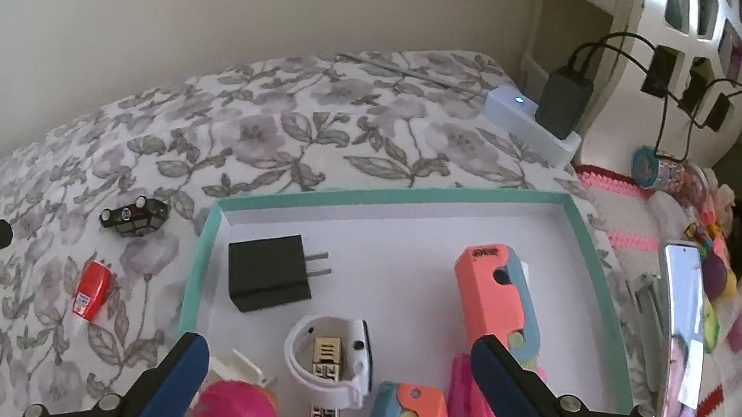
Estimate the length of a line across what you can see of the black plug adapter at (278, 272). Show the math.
True size ≈ 4.4 cm
Edge pixels: (273, 238), (283, 304)
Size in pixels = √((283 − 273)² + (304 − 238)²) = 67 px
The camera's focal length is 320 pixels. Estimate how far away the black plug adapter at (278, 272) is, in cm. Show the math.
Depth = focal length × true size / size in pixels = 320 × 4.4 / 67 = 21.0 cm
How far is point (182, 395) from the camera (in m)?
0.081
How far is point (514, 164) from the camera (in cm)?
27.3
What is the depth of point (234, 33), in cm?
41.3
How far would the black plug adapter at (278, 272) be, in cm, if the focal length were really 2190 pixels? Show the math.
Depth = focal length × true size / size in pixels = 2190 × 4.4 / 67 = 143.8 cm
